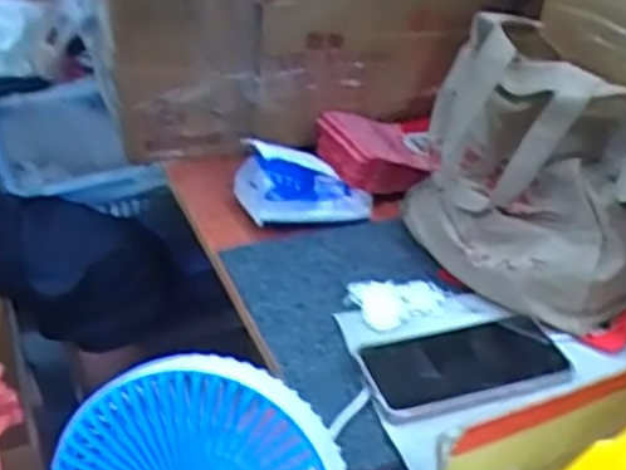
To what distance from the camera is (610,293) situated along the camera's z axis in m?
0.651

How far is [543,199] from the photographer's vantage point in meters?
0.686

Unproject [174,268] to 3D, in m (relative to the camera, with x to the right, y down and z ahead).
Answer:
(-0.184, 0.045, 1.094)

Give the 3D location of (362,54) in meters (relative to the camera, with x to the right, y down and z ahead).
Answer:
(0.056, -0.200, 0.914)

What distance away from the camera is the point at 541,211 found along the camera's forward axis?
687mm

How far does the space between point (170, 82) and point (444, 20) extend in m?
0.308

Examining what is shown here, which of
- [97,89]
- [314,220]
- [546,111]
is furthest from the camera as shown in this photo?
[97,89]

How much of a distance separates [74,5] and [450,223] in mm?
818

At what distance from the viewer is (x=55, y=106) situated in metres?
1.430

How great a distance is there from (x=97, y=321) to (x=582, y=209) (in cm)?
66.2

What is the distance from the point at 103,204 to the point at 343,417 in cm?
71.9

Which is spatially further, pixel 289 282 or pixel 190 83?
pixel 190 83

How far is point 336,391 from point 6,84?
1.101 metres

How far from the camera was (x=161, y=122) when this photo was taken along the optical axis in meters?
0.897

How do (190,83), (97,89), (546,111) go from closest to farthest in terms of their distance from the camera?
(546,111) < (190,83) < (97,89)

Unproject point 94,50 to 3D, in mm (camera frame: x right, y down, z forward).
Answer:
(-344, -290, 1334)

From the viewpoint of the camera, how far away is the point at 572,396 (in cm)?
46.0

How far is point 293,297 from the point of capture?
2.311 feet

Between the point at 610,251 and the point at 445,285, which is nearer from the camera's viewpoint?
the point at 610,251

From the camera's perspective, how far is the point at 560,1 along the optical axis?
767 millimetres

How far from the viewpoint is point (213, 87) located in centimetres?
91.9

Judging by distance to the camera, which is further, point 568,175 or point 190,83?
point 190,83

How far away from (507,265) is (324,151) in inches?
14.00
